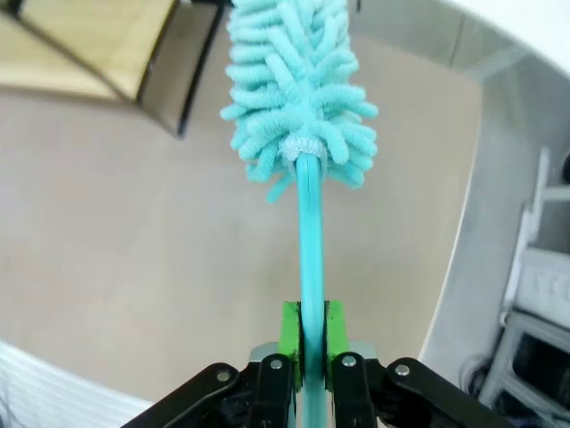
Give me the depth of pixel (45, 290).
roughly 43.2 cm

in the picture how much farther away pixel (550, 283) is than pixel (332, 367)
roughly 105.9 cm

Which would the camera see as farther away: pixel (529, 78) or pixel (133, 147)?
pixel (529, 78)

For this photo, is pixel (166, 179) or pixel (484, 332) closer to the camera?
pixel (166, 179)

